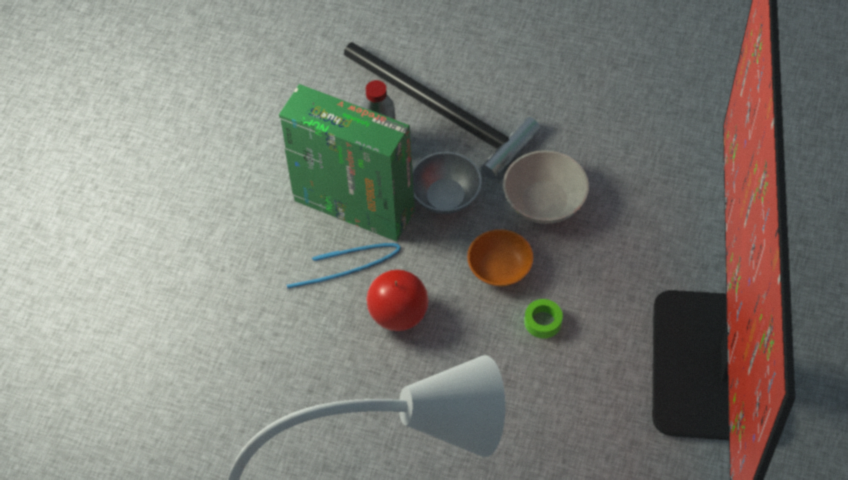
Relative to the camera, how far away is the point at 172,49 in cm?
238.1

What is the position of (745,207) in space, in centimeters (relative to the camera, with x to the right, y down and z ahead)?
(38.5, -3.9, 183.4)

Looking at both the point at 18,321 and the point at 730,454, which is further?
the point at 18,321

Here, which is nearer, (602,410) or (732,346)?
(732,346)

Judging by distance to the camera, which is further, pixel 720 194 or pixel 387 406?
pixel 720 194

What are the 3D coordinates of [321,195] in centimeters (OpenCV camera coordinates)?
(-14.5, -6.3, 216.9)

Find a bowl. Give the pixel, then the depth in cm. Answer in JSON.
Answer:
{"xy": [545, 186], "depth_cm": 221.7}

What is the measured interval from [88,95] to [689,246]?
3.059ft

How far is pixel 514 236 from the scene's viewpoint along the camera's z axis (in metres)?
2.150

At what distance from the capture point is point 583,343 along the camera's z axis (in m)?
2.081

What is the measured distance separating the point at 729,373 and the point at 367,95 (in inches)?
25.20

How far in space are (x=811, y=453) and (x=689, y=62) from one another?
0.660 metres

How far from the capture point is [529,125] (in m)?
2.250

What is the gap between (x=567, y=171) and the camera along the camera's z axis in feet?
7.252

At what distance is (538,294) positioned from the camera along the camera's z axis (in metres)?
2.124

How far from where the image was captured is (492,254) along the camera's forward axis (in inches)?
84.92

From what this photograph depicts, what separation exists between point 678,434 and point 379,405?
0.565 m

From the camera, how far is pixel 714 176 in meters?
2.224
